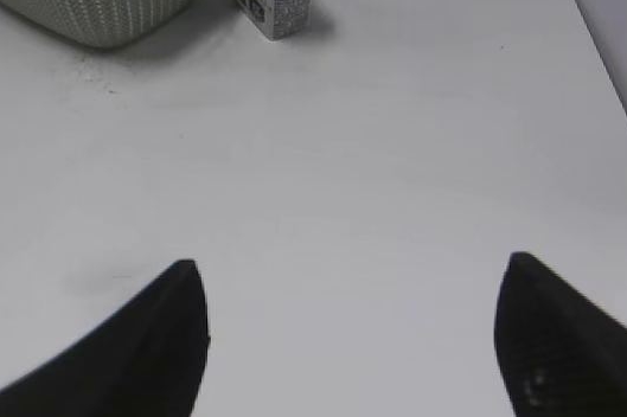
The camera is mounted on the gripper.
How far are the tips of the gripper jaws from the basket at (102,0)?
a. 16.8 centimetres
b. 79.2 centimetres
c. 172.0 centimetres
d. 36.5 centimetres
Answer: d
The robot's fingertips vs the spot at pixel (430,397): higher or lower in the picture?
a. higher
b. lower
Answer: a
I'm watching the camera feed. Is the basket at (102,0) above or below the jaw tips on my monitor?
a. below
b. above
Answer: b
